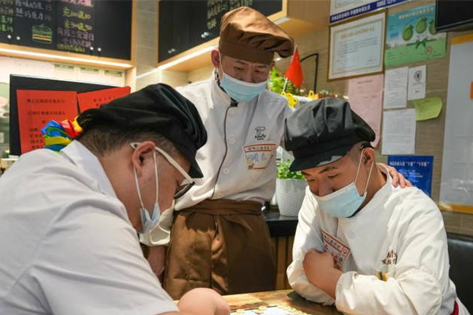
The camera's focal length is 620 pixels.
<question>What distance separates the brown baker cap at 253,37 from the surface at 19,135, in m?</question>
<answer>0.89</answer>
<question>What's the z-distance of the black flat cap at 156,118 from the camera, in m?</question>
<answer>1.26</answer>
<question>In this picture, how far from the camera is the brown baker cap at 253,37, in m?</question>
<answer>2.05</answer>
